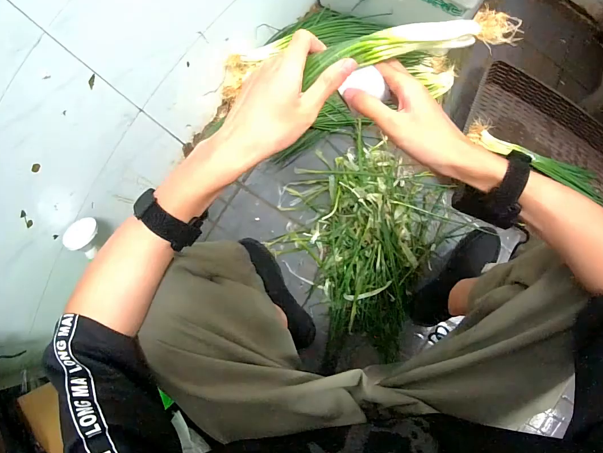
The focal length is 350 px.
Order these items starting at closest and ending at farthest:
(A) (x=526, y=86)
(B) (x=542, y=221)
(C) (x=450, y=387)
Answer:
(B) (x=542, y=221), (C) (x=450, y=387), (A) (x=526, y=86)

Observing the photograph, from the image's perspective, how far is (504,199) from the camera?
27.5cm

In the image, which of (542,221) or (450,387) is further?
(450,387)

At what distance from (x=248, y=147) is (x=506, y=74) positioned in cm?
81.8

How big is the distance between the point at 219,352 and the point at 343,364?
51.7 centimetres

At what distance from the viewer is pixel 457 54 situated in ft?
2.759

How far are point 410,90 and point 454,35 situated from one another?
81 millimetres

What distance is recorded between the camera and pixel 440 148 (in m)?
0.279

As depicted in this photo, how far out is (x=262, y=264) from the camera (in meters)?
0.843

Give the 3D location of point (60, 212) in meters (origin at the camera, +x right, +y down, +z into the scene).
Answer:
(-0.469, -0.030, 0.555)

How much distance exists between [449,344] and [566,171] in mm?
721

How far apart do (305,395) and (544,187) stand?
33.9 cm

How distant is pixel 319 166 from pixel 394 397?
0.577 m

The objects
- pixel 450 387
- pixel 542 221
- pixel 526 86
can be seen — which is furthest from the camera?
pixel 526 86

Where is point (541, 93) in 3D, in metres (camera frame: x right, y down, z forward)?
(0.654, -0.377, 0.741)

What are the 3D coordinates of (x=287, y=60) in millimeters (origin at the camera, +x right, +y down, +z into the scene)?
(-14, -140, 272)

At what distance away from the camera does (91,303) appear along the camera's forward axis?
0.248 meters

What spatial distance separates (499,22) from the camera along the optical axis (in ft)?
0.857

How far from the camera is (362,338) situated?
0.777m

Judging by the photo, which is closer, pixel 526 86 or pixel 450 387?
pixel 450 387

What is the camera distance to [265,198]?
85.8 centimetres

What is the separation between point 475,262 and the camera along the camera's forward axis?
78.5 cm
